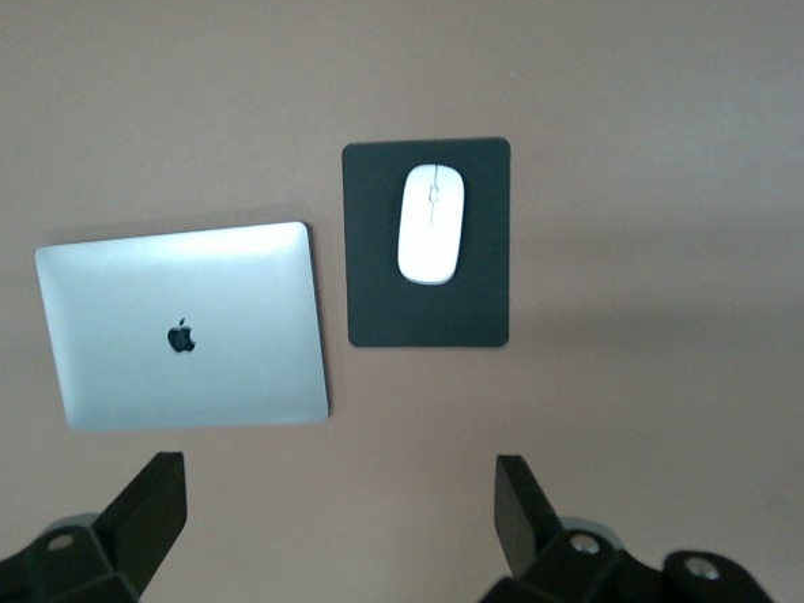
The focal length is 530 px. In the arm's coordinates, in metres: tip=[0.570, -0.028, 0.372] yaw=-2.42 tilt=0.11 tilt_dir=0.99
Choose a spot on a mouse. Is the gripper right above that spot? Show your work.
Mouse: pixel (431, 222)
Spot straight below the gripper: (402, 299)
Gap right in the picture ≈ 0.030 m
Gap up in the picture ≈ 0.078 m
Picture right, in the arm's axes = (cos(yaw), sin(yaw)) = (cos(-2.42), sin(-2.42)) = (-0.751, -0.661)
Picture up, in the arm's axes = (-sin(yaw), cos(yaw)) = (0.661, -0.751)
Move = gap right × picture right + gap up × picture up = 0.030 × (-0.751, -0.661) + 0.078 × (0.661, -0.751) = (0.029, -0.078) m
New position = tip + move = (0.570, -0.028) + (0.029, -0.078) = (0.599, -0.106) m
Distance to move = √(0.029² + (-0.078)²) = 0.083 m
Lined up (within 0.02 m)? 0.083 ≥ 0.02, so no
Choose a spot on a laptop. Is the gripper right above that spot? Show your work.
Laptop: pixel (180, 332)
Spot straight below the gripper: (402, 299)
Gap right in the picture ≈ -0.239 m
Gap up in the picture ≈ -0.034 m
Picture right, in the arm's axes = (cos(yaw), sin(yaw)) = (cos(-2.42), sin(-2.42)) = (-0.751, -0.661)
Picture up, in the arm's axes = (-sin(yaw), cos(yaw)) = (0.661, -0.751)
Move = gap right × picture right + gap up × picture up = -0.239 × (-0.751, -0.661) + (-0.034) × (0.661, -0.751) = (0.157, 0.184) m
New position = tip + move = (0.570, -0.028) + (0.157, 0.184) = (0.727, 0.156) m
Distance to move = √(0.157² + 0.184²) = 0.242 m
Lined up (within 0.02 m)? 0.242 ≥ 0.02, so no
